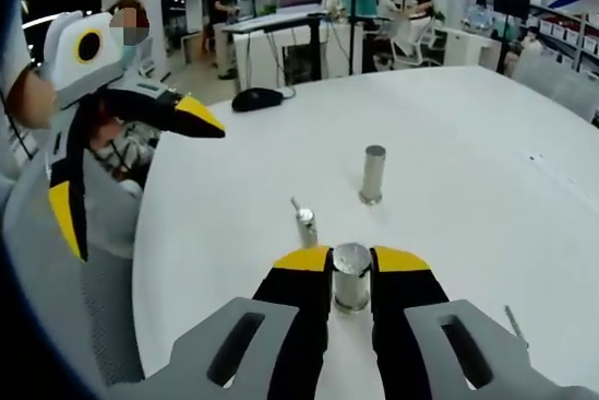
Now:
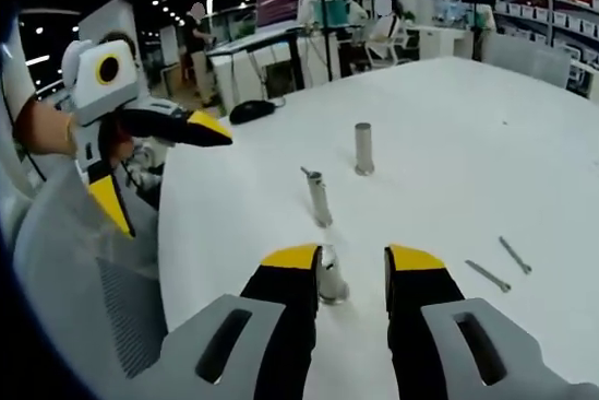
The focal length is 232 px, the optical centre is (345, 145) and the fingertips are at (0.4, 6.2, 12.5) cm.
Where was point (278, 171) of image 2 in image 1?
[277, 174]
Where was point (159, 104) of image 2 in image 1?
[147, 85]
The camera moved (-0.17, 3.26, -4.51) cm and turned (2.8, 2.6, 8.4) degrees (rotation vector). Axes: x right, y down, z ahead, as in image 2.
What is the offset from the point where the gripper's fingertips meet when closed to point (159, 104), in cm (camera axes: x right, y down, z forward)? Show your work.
In image 1: (147, 85)
Lens distortion: too large to triangulate
Depth by eye ≈ 17.3 cm
Right of the camera ≈ -18.6 cm
Down from the camera ≈ -4.1 cm
Offset = (right, down, depth) − fingertips = (-18.6, -4.1, 17.3) − (0.4, 6.2, 12.5) = (-19.0, -10.3, 4.8) cm
If I closed now, would that point be between the fingertips? no
